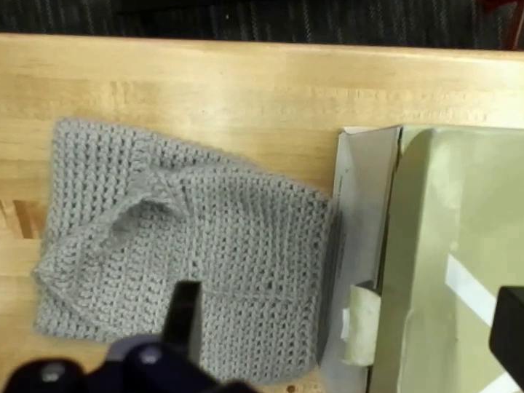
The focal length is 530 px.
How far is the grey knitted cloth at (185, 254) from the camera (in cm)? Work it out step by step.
True size ≈ 17.9 cm
Edges: (45, 233), (322, 275)
Apparent size = sqrt((322 - 45)^2 + (275 - 233)^2) = 280 px
Distance = focal length * true size / apparent size = 530 * 17.9 / 280 = 33.9 cm
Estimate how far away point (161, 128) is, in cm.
34.2
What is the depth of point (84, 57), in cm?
33.5
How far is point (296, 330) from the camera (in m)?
0.336
